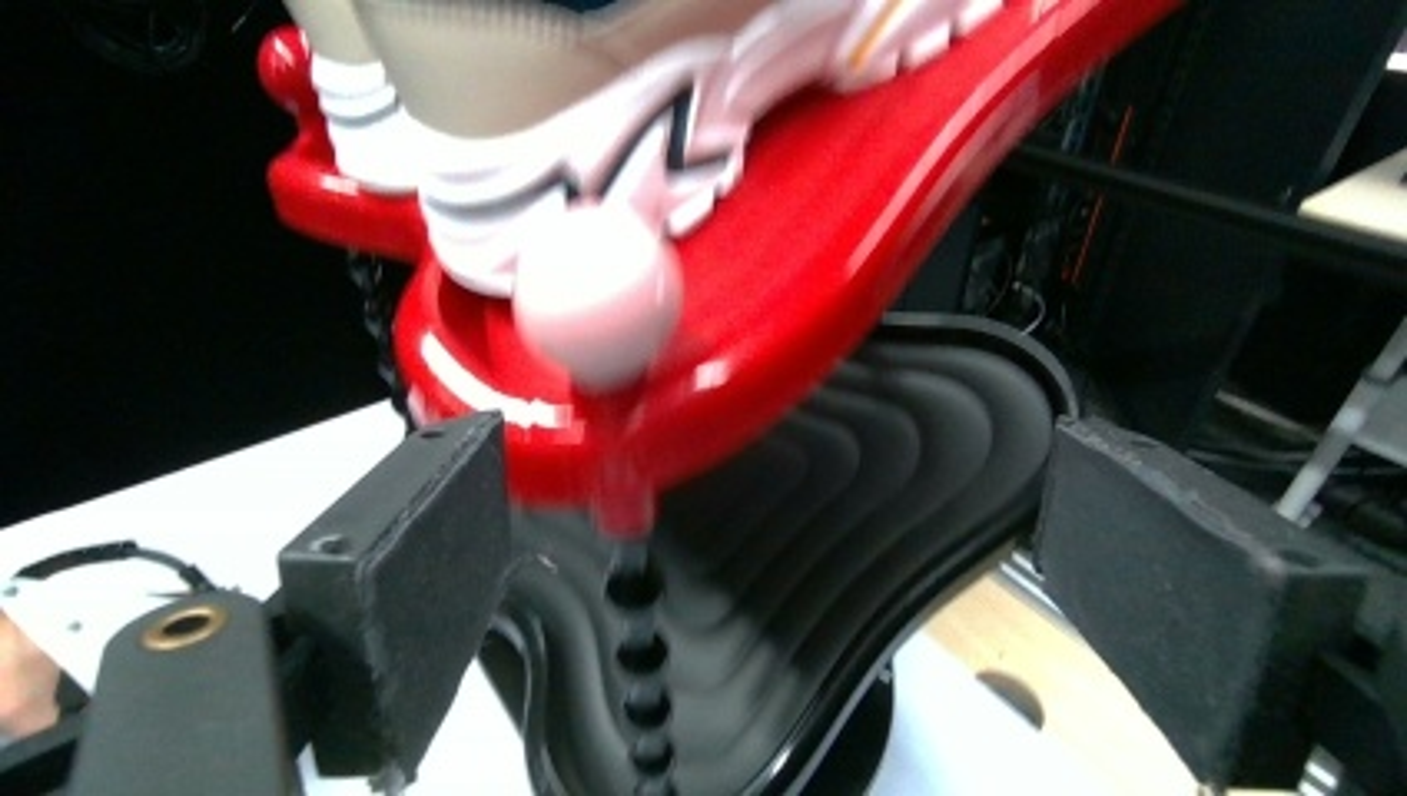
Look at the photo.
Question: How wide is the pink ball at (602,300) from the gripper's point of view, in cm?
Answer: about 2.9 centimetres

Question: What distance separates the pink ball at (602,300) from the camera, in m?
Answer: about 0.120 metres

